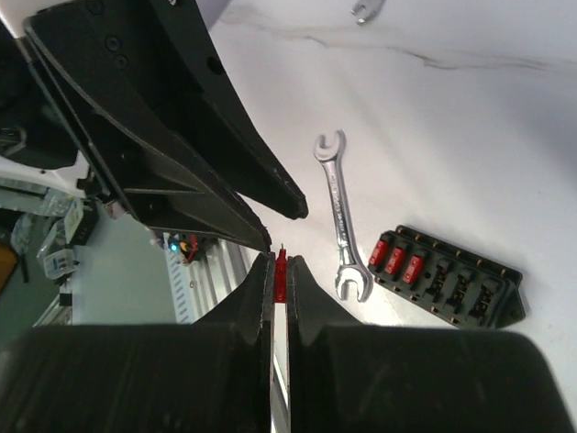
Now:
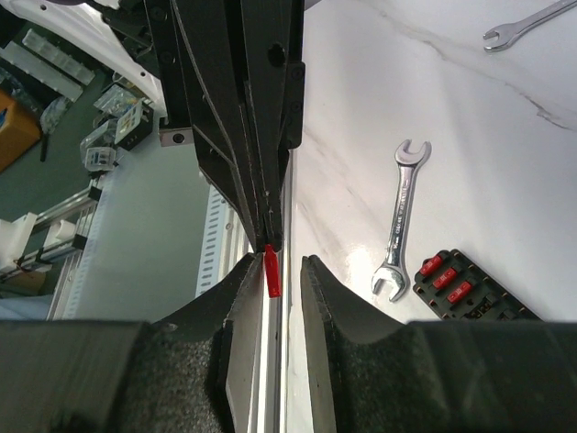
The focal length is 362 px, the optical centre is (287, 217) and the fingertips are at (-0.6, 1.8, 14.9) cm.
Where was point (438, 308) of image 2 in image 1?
[404, 292]
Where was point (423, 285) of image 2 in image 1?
[380, 275]
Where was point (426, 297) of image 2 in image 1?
[389, 285]
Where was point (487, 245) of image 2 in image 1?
[427, 209]
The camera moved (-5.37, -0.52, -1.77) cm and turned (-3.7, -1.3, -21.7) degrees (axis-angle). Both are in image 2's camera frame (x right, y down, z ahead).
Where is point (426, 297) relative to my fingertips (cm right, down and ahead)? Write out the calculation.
Same point in image 1: (389, 285)
Lens distortion: small
With the camera's turn undone = (389, 285) rotated by (3.7, 1.3, 21.7) degrees = (368, 296)
Shift in x = 368 - 426 = -58 px
Pixels from centre = 368 - 287 = 81 px
Depth = (focal length * move right - pixels from centre * move ahead) / shift = (362 * (-5.37) - 81 * (-1.77)) / (-58) = (-1943.94 - (-143.37)) / (-58) = -1800.57 / (-58) = 31.0 cm
Right of the camera = (x - centre x) * depth / focal length = (426 - 287) * 31.0 / 362 = 11.9 cm
Down from the camera = (y - centre y) * depth / focal length = (297 - 217) * 31.0 / 362 = 6.9 cm
From the fingertips = (right, down, depth) - fingertips = (11.9, 6.9, 31.0) - (-0.6, 1.8, 14.9) = (12.5, 5.1, 16.1) cm
Between the fingers? no
